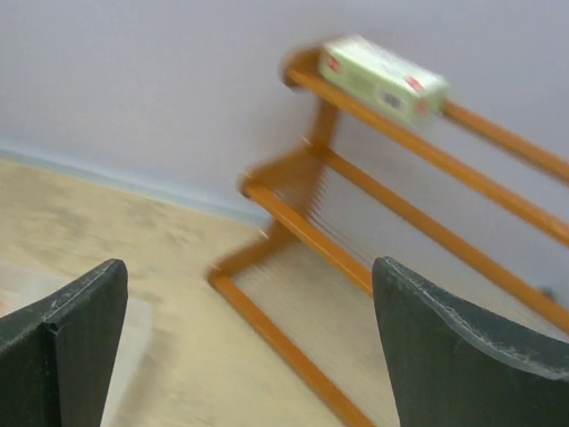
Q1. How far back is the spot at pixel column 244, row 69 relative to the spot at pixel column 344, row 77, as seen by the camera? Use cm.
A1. ~13.4 centimetres

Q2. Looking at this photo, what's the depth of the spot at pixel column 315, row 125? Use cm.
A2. ~59.9 centimetres

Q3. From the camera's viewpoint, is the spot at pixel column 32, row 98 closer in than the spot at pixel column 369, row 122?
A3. No

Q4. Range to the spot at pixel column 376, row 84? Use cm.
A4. ~46.2 centimetres

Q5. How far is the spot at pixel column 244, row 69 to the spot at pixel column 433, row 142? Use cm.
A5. ~26.2 centimetres

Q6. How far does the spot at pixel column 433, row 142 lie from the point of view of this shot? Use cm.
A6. ~49.1 centimetres

